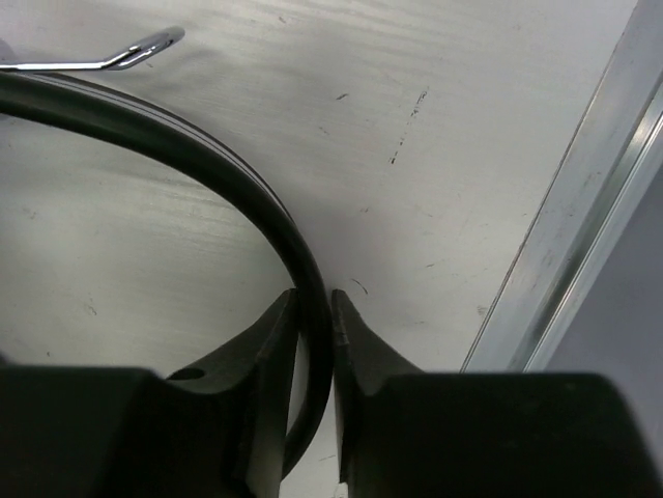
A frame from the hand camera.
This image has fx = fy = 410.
From the viewpoint of this shot, is the spot at x=355, y=232 under 0.1 m away? Write 1 for yes and 0 for no.
0
how far between the spot at x=646, y=312 and the spot at x=643, y=307
Around 0.002 m
Along the camera's viewing axis, how much farther is the spot at x=564, y=358 than the spot at x=42, y=107?
Around 0.088 m
Where along the depth axis is the spot at x=526, y=119, counting from the camera?
Around 0.128 m
Relative to the camera, is the spot at x=300, y=163 nearer than the spot at x=643, y=307? Write 1 for yes and 0 for no.
1
What's the camera's distance to the spot at x=646, y=312?
Around 0.162 m
